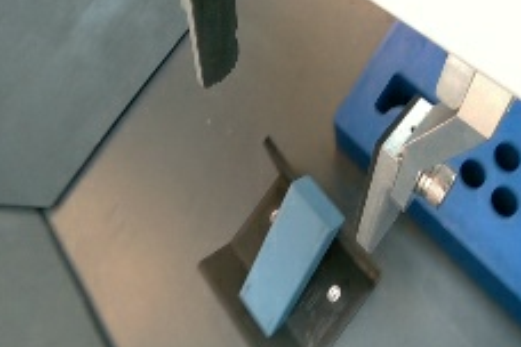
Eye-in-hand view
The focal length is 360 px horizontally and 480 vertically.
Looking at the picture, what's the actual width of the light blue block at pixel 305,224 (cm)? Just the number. 4.5
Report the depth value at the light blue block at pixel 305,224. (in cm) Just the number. 26.2
